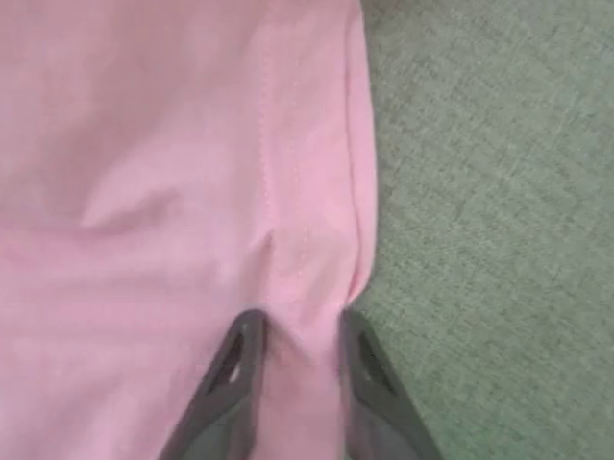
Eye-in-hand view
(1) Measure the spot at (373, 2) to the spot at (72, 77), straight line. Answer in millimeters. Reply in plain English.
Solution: Straight-line distance, the spot at (373, 2) to the spot at (72, 77): 69 mm.
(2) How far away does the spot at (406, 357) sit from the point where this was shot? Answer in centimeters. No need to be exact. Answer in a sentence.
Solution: The spot at (406, 357) appears at a camera distance of 10 cm.
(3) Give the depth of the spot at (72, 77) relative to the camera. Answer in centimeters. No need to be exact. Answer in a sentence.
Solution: Measured from the camera, the spot at (72, 77) is 10 cm away.
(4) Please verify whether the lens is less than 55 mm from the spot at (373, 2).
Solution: No.
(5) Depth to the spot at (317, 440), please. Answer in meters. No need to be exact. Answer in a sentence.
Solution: The spot at (317, 440) appears at a camera distance of 0.09 m.
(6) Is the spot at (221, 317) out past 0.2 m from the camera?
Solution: No.
